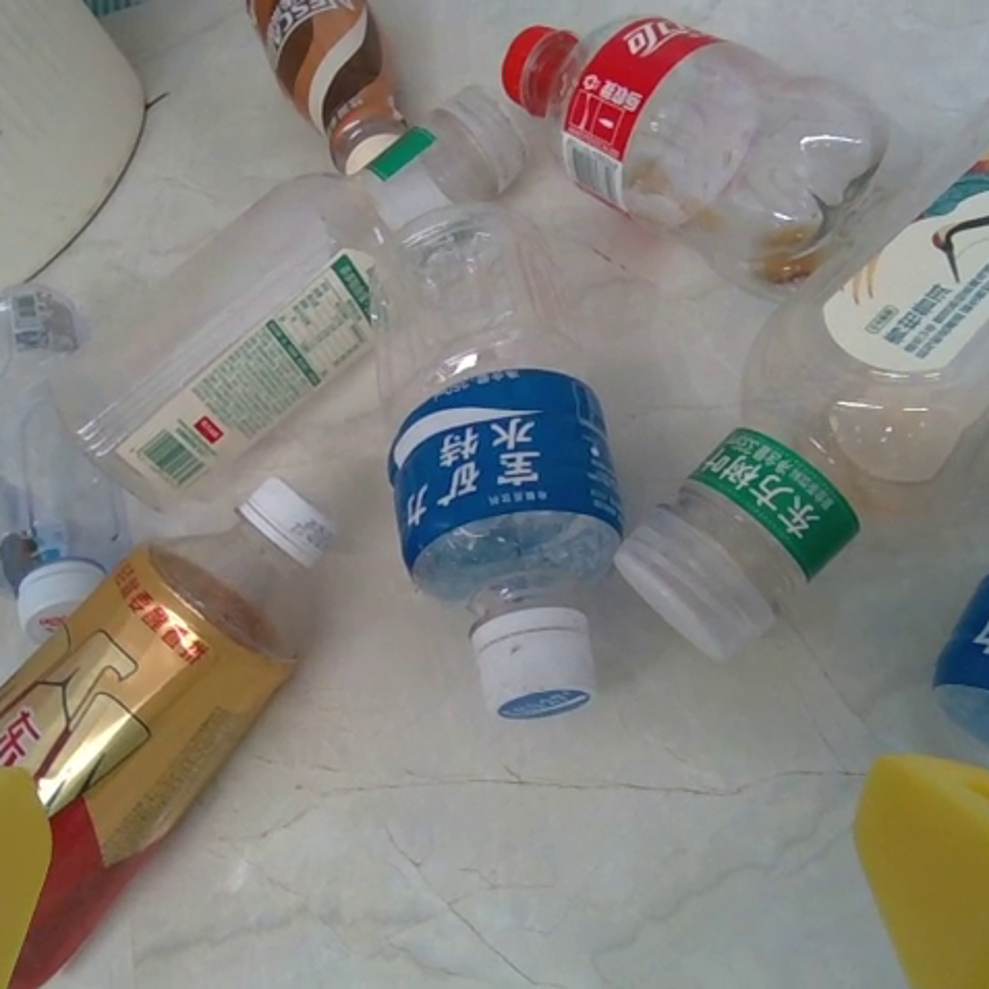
If the green-labelled bottle at pixel column 778, row 502 is the reference, is the white-labelled bottle at pixel column 235, row 370 closer to the camera or farther away?
farther
Seen from the wrist camera, is moving the white-labelled bottle at pixel column 235, row 370 toward the green-labelled bottle at pixel column 778, row 502 a move to the right or to the left?
right
